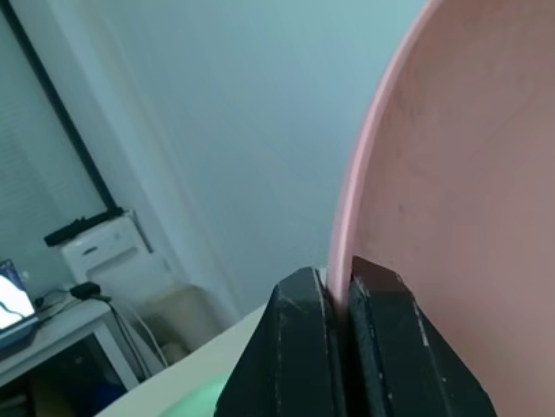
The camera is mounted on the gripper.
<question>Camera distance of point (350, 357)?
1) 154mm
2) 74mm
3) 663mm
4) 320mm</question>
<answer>2</answer>
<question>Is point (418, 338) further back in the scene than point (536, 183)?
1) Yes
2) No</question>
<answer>2</answer>
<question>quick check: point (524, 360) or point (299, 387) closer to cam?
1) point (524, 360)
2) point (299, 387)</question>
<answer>2</answer>
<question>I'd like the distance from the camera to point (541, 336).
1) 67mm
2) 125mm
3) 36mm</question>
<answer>2</answer>
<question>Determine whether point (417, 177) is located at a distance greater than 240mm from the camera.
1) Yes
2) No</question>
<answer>2</answer>
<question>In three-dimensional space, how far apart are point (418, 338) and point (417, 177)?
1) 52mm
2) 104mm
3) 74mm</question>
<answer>1</answer>
